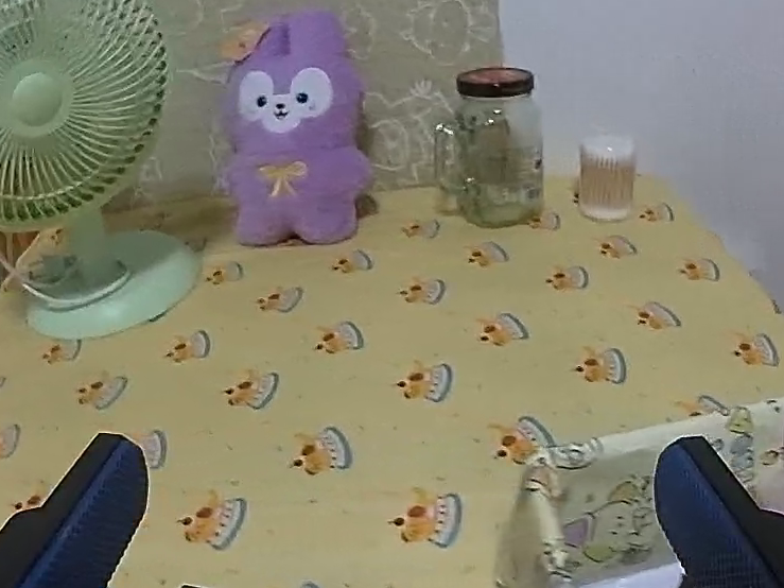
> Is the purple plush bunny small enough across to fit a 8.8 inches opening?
yes
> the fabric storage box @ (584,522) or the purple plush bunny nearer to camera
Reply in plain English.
The closer one is the fabric storage box.
